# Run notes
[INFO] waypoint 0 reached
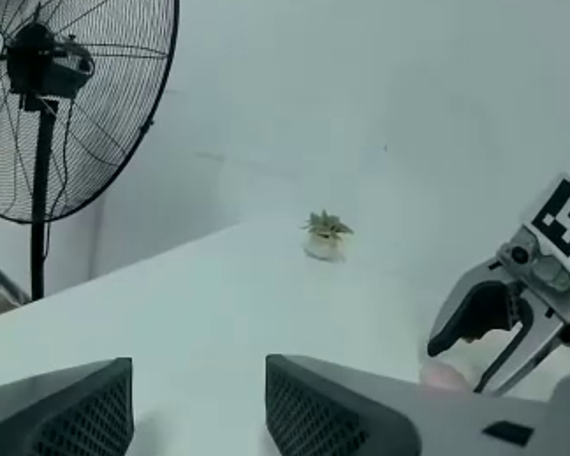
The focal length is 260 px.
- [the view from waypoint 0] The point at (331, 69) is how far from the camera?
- 56.9 cm.
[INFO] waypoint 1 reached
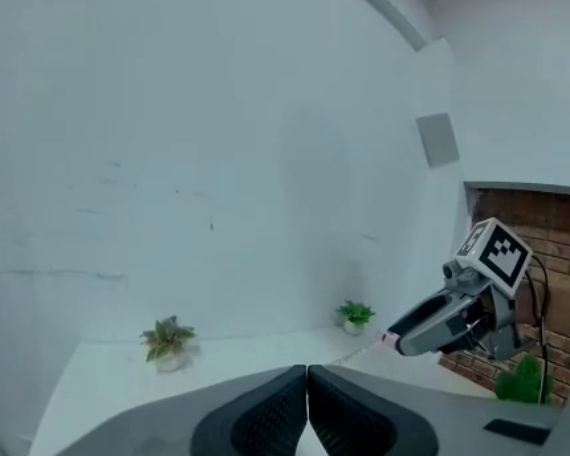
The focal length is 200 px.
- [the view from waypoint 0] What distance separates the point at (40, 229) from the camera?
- It's about 47.7 cm away.
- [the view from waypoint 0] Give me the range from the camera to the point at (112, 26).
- Roughly 60.6 cm.
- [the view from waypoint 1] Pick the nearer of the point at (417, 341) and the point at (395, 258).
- Should be the point at (417, 341).
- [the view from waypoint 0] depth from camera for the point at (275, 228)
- 62.9 cm.
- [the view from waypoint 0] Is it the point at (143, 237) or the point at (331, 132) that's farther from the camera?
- the point at (143, 237)
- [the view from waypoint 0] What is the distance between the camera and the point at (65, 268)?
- It's roughly 74.3 cm from the lens.
